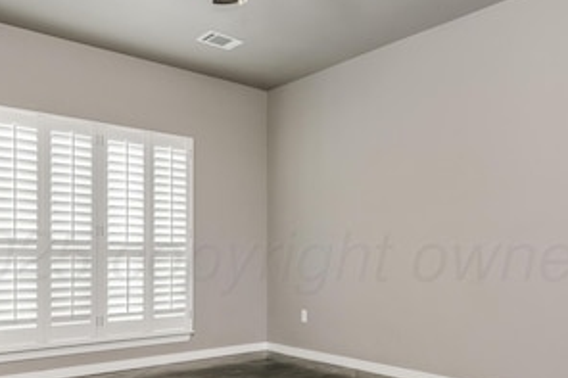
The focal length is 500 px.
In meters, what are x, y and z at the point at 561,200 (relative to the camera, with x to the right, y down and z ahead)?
(1.88, 0.07, 3.11)

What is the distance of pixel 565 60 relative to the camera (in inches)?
127

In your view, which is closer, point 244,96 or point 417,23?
point 417,23

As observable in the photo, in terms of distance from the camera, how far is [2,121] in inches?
180

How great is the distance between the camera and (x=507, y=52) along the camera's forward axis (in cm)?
359

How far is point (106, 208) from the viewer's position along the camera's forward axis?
4.88 m

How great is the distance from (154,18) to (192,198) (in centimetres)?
172

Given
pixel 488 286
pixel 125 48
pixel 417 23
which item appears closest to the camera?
pixel 488 286

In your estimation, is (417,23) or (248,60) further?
(248,60)

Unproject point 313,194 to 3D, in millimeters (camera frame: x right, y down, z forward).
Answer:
(349, 83, 5210)

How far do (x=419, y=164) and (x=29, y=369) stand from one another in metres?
3.67

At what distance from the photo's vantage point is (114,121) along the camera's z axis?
5.06 metres

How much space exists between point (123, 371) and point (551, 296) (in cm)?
379

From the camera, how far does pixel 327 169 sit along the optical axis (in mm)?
5082

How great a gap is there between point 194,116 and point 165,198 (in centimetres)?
92

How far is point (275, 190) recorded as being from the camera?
5729mm

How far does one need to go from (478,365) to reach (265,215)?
10.0 ft

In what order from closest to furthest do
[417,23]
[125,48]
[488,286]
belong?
[488,286] → [417,23] → [125,48]

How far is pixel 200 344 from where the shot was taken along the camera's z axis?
5193 millimetres

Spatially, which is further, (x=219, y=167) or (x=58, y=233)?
(x=219, y=167)

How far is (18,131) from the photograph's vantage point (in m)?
4.60

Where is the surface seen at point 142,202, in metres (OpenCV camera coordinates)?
(-1.26, 0.17, 5.05)

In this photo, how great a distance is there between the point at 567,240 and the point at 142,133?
3.89 metres
